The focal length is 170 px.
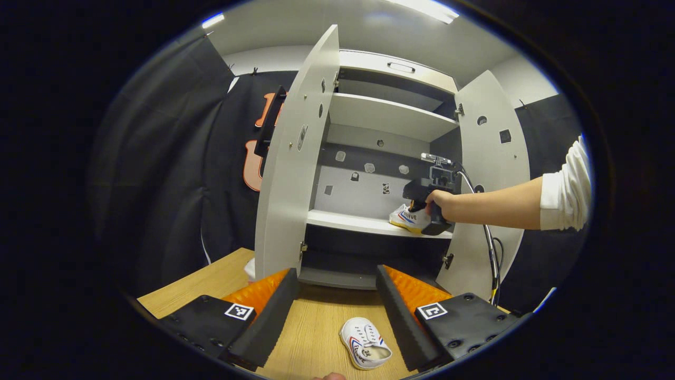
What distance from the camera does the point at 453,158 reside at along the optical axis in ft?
1.669

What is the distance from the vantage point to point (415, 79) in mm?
468

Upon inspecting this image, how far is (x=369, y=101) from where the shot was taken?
491 millimetres

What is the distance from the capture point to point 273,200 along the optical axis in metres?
0.201

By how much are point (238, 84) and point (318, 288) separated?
149.9 cm

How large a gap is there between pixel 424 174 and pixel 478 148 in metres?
0.374

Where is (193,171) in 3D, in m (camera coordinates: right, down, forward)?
(-0.800, -0.141, 0.674)

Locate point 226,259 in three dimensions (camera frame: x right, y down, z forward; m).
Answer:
(-0.567, 0.385, 0.663)

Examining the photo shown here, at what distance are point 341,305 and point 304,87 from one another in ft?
2.134

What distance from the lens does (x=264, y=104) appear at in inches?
34.39

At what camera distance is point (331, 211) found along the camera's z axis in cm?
73.2

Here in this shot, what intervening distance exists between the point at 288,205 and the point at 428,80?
0.731 metres

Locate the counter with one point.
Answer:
(311,338)

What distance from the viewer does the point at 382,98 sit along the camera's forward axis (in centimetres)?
68.2

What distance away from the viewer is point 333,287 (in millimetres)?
555

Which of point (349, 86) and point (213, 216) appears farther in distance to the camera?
point (213, 216)

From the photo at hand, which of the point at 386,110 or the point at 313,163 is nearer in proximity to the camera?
the point at 313,163

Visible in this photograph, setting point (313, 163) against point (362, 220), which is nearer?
point (313, 163)
